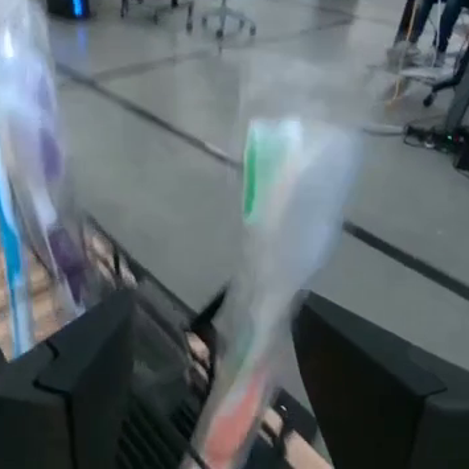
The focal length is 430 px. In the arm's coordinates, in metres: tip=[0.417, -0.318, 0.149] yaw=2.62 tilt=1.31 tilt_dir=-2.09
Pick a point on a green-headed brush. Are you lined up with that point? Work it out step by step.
Green-headed brush: pixel (259, 338)
Where the gripper would land, going straight down: (203, 429)
Error right in the picture: about 0.017 m
Error up in the picture: about 0.012 m
Picture right, in the arm's axes = (cos(yaw), sin(yaw)) = (cos(2.62), sin(2.62)) = (-0.867, 0.498)
Picture up, in the arm's axes = (-sin(yaw), cos(yaw)) = (-0.498, -0.867)
Move = error right * picture right + error up * picture up = 0.017 * (-0.867, 0.498) + 0.012 * (-0.498, -0.867) = (-0.021, -0.002) m
Goal = tip + move = (0.417, -0.318) + (-0.021, -0.002) = (0.396, -0.320) m
Distance to move = sqrt((-0.021)^2 + (-0.002)^2) = 0.021 m
Lined up (within 0.02 m)? 0.021 >= 0.02, so no
